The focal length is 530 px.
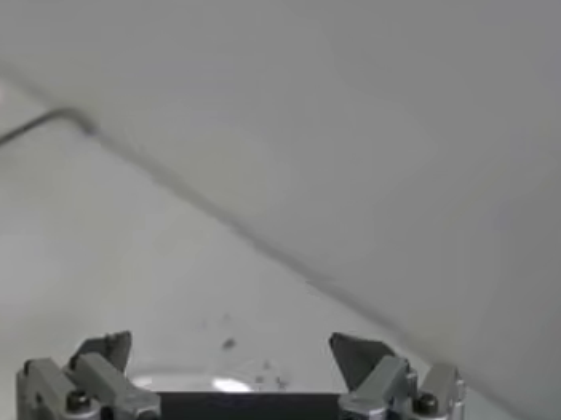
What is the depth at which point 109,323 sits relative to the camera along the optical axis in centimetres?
39.5

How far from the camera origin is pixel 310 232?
57.2cm

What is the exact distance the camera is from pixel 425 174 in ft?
1.67

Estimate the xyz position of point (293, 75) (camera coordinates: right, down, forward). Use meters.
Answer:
(0.010, -0.130, 0.525)

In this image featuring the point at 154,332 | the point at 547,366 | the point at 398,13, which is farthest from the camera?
the point at 547,366

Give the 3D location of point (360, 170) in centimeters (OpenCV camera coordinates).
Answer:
(7.5, -3.9, 53.4)

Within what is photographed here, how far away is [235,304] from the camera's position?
476mm

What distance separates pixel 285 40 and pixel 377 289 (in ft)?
0.88

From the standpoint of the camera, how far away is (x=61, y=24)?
0.61 m

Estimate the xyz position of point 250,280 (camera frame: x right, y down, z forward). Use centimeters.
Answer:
(-3.1, 6.8, 50.8)

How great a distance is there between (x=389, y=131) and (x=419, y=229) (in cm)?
9.9

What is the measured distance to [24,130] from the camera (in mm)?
508

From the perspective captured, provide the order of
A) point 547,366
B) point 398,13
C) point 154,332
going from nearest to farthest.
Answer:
point 154,332
point 398,13
point 547,366

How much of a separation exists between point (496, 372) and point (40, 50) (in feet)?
2.06

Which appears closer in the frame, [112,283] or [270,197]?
[112,283]

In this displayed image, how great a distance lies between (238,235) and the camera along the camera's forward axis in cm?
54.9

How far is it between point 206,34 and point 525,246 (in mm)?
365

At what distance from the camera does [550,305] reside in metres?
0.51

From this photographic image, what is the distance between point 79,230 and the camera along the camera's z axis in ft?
1.47

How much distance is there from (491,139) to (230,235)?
25.2cm

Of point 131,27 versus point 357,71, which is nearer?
point 357,71

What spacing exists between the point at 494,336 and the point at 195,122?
374 mm
